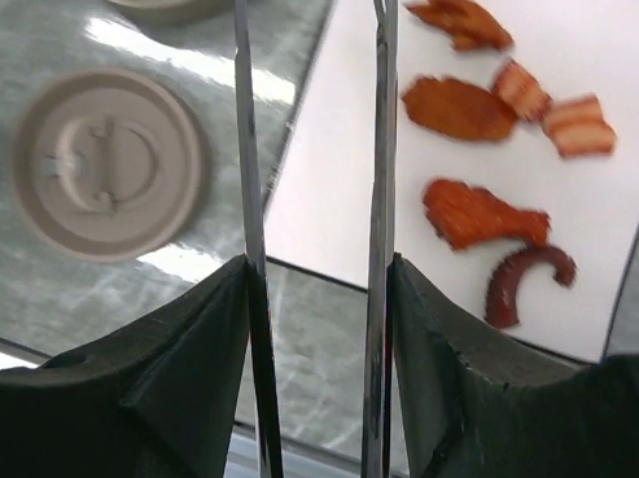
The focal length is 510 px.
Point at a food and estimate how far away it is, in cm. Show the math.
Location: (467, 216)
Opposite edges: (426, 206), (546, 241)
Apparent span = √((546 - 426)² + (241 - 206)²) = 125 px
Physical span ≈ 7.1 cm
Depth = focal length × physical span / apparent span = 510 × 7.1 / 125 = 29.0 cm
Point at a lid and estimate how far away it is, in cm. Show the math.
Location: (110, 167)
Opposite edges: (26, 114), (190, 216)
Apparent span = √((190 - 26)² + (216 - 114)²) = 193 px
Physical span ≈ 11.3 cm
Depth = focal length × physical span / apparent span = 510 × 11.3 / 193 = 29.9 cm
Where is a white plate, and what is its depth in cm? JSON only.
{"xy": [589, 34], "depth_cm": 29.4}
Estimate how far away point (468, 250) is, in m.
0.297
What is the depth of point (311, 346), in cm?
31.4
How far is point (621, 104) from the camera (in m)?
0.295
